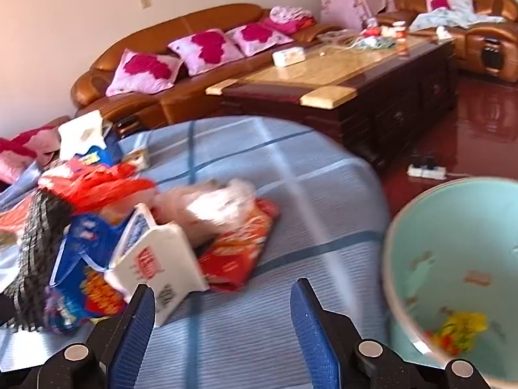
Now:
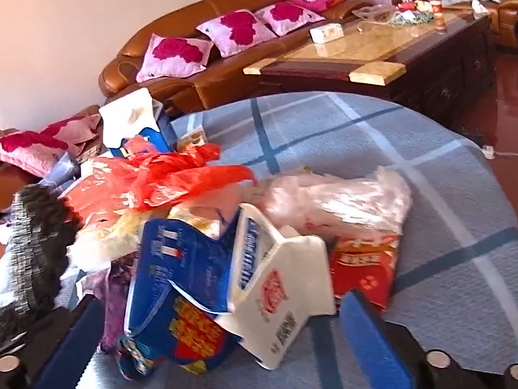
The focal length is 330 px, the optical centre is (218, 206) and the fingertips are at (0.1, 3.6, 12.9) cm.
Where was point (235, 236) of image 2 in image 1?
[126, 225]
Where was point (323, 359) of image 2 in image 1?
[192, 321]
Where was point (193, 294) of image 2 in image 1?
[98, 263]
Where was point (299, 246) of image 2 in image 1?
[165, 232]
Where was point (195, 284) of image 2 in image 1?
[103, 258]
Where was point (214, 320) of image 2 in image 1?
[103, 277]
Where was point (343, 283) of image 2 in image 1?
[213, 268]
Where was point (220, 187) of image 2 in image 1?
[130, 194]
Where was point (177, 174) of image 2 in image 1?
[101, 186]
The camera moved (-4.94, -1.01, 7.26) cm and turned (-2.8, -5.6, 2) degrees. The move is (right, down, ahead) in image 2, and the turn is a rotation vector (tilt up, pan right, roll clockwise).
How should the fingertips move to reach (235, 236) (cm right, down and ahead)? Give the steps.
Match in image 1: (126, 225)
Lens distortion: small
Without the rotation = (126, 225) rotated by (2.8, 5.6, -2) degrees = (160, 211)
Disparity in x = 160 - 235 = -75 px
Pixels from centre = 160 - 218 = -58 px
Depth = (focal length × move right - pixels from centre × move ahead) / disparity = (330 × (-4.94) - (-58) × 7.26) / (-75) = (-1630.2 - (-421.08)) / (-75) = -1209.12 / (-75) = 16.1 cm
Right of the camera = (x - centre x) × depth / focal length = (235 - 218) × 16.1 / 330 = 0.8 cm
Down from the camera = (y - centre y) × depth / focal length = (236 - 206) × 16.1 / 330 = 1.5 cm
Offset = (right, down, depth) - fingertips = (0.8, 1.5, 16.1) - (0.1, 3.6, 12.9) = (0.7, -2.1, 3.2) cm
Between the fingers? no
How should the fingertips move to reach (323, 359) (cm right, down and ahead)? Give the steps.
Match in image 1: (192, 321)
Lens distortion: too large to triangulate
Estimated depth ≈ 15.2 cm
Right of the camera ≈ 5.4 cm
Down from the camera ≈ 8.0 cm
Offset = (right, down, depth) - fingertips = (5.4, 8.0, 15.2) - (0.1, 3.6, 12.9) = (5.3, 4.4, 2.3) cm
Between the fingers? no
